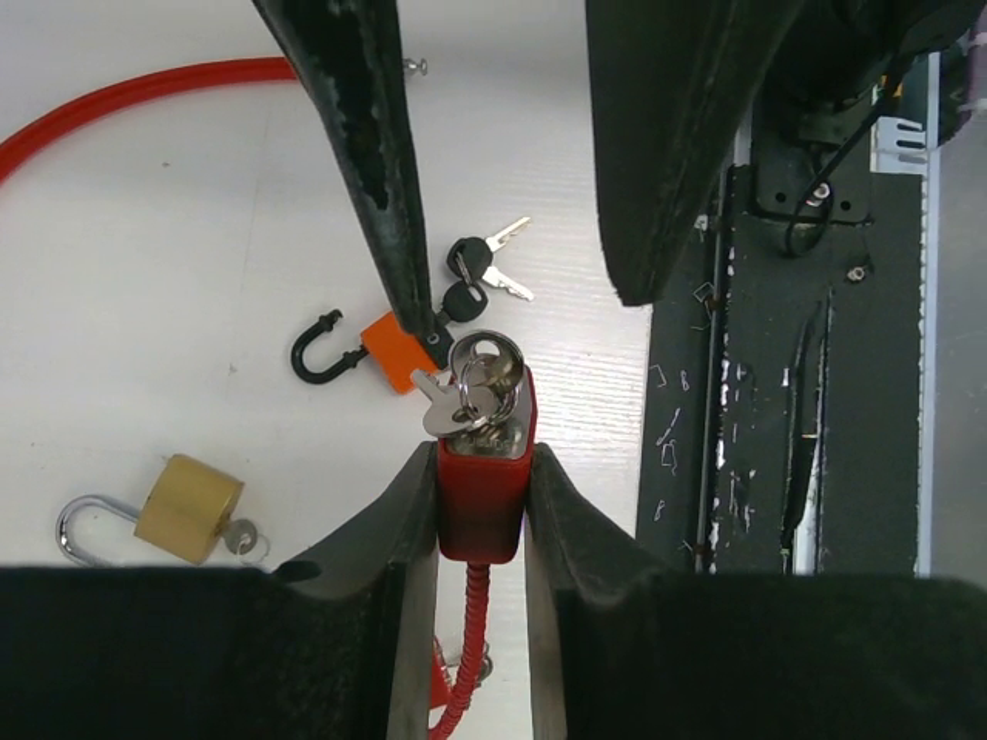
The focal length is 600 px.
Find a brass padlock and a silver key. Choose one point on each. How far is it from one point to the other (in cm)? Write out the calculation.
Brass padlock: pixel (182, 520), depth ≈ 31.4 cm
Silver key: pixel (448, 420), depth ≈ 11.1 cm
Difference across the image ≈ 17.1 cm
Depth difference = 31.4 − 11.1 = 20.3 cm
Total distance = √(difference across the image² + depth difference²) = √(17.1² + 20.3²) = 26.5 cm
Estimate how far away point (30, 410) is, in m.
0.33
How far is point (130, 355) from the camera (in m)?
0.34
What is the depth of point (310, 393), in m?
0.34
